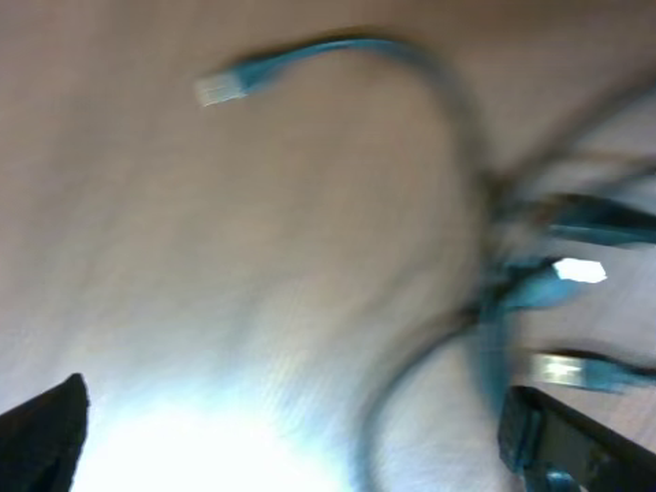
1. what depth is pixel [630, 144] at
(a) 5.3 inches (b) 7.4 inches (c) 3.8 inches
b
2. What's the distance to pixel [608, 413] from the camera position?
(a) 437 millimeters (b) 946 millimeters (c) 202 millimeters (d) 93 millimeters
c
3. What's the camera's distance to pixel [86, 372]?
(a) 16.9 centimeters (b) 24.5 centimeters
b
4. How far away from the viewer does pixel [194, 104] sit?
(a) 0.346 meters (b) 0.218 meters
b
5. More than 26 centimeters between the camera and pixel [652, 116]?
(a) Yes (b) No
b
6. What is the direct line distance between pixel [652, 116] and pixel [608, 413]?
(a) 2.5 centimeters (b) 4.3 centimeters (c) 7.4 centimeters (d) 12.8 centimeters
d
